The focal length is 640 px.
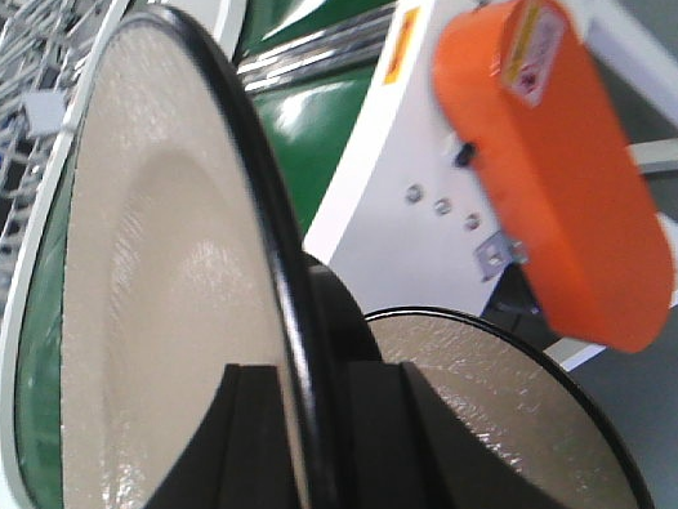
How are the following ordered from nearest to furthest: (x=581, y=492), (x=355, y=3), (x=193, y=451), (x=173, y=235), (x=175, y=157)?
(x=193, y=451) < (x=175, y=157) < (x=173, y=235) < (x=581, y=492) < (x=355, y=3)

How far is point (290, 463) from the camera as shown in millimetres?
86

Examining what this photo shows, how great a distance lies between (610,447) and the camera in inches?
10.85

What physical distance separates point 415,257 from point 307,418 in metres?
0.519

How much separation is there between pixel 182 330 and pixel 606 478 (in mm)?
187

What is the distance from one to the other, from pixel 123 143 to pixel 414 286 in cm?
43.3

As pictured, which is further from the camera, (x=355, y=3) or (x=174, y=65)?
(x=355, y=3)

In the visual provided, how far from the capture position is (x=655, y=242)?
66.2cm

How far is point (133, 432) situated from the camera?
22.3 centimetres

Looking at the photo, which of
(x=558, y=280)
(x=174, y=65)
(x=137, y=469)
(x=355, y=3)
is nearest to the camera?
(x=174, y=65)

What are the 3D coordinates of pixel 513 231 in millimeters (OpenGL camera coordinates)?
(169, 23, -628)

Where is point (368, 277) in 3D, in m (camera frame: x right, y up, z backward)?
(0.027, -0.022, -0.591)

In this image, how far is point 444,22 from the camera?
0.601 meters

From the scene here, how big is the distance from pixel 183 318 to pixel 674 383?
4.462ft

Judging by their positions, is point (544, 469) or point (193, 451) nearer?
point (193, 451)

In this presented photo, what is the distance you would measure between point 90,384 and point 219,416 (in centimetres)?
16.6

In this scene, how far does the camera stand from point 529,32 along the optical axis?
55.3cm

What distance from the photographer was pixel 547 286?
64.1cm

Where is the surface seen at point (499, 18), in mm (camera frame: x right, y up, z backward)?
(135, 199, -542)

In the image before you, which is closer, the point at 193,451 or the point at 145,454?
the point at 193,451

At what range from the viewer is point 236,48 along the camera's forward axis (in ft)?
3.439

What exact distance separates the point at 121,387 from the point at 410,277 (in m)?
0.402

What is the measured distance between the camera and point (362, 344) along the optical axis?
12.3cm
